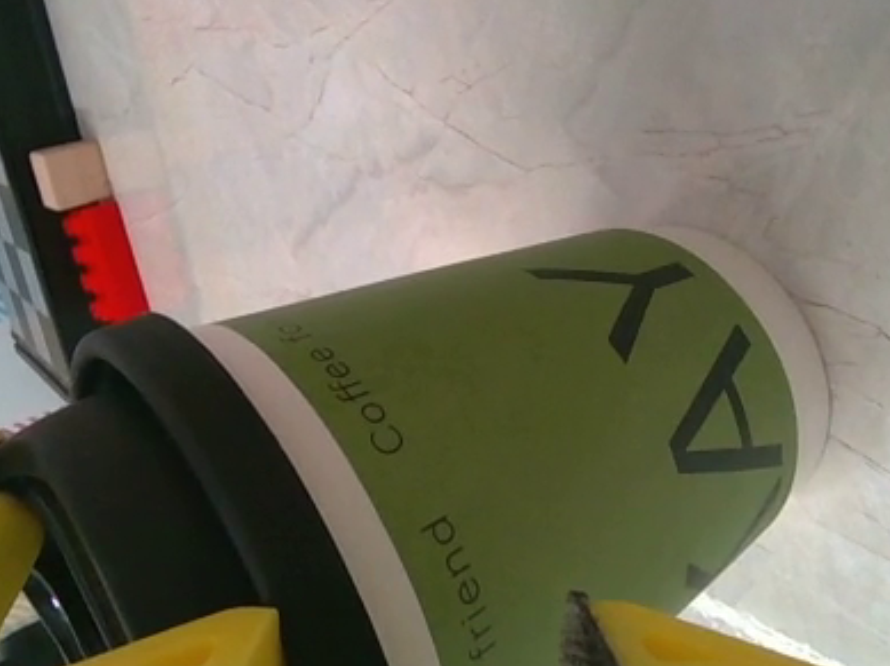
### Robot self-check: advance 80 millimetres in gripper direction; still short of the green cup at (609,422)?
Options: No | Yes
No

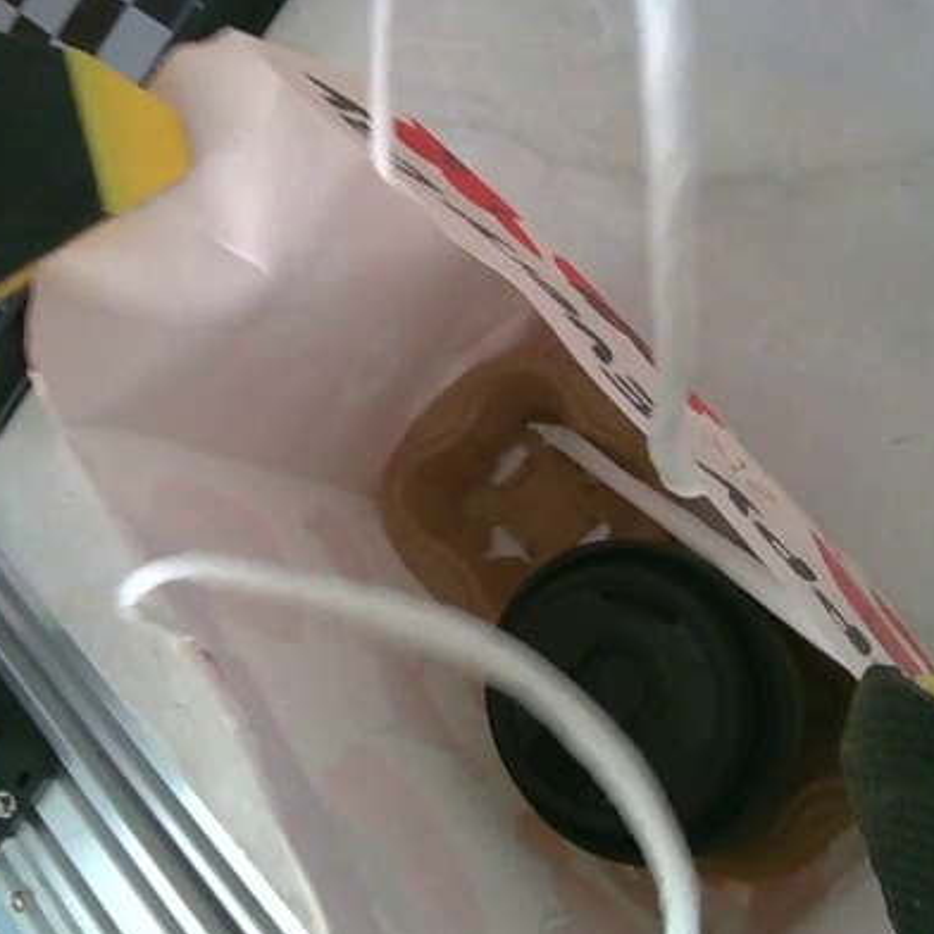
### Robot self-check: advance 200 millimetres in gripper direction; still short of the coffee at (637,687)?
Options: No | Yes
No

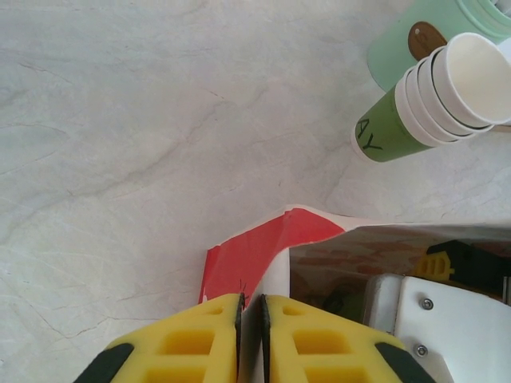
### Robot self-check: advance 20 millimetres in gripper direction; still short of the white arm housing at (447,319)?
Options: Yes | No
Yes

